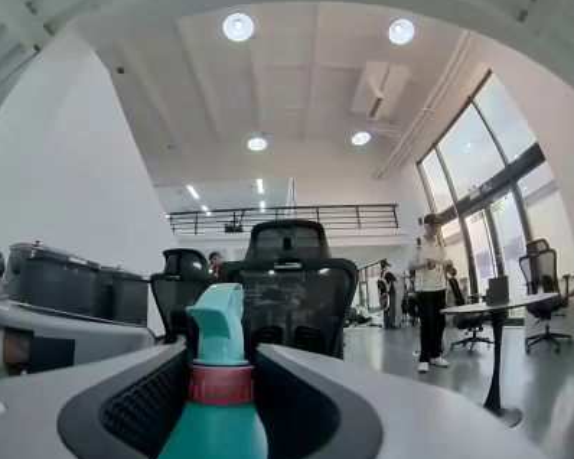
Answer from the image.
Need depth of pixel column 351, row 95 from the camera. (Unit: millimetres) 4816 mm
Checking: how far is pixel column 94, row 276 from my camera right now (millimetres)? 1065 mm
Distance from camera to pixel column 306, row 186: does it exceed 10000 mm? no
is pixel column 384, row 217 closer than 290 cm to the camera no
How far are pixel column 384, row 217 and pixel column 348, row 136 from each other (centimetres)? 243.5 cm
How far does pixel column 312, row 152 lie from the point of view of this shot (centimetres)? 627.2 cm
